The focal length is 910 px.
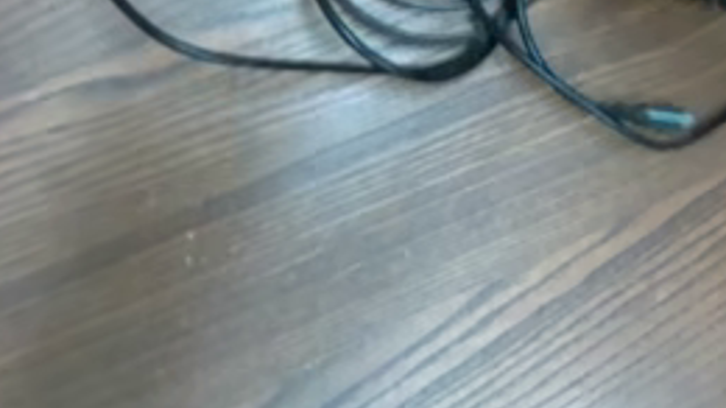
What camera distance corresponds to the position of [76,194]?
1.360 feet

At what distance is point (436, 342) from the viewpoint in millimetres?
441

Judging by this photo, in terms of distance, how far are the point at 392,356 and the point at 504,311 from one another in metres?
0.06

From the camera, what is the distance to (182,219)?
0.42 m

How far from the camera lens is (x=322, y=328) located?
434mm

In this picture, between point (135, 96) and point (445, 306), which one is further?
point (445, 306)

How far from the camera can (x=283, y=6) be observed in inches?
16.37

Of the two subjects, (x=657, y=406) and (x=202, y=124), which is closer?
(x=202, y=124)

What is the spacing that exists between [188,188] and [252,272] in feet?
0.15

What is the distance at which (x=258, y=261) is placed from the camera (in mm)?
427

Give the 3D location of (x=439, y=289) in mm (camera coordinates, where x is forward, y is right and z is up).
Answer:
(438, 38, -41)

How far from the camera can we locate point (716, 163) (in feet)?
1.47

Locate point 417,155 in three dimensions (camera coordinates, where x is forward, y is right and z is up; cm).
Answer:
(43.0, 2.7, 2.3)

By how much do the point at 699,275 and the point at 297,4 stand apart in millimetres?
243

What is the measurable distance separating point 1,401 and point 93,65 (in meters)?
0.15

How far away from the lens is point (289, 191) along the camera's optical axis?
425 mm

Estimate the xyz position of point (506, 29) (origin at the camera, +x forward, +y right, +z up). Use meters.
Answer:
(0.428, 0.069, 0.084)

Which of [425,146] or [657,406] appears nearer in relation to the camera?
[425,146]

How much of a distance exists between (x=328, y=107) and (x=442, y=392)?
0.15m

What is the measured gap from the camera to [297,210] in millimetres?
426

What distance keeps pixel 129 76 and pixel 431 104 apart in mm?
134
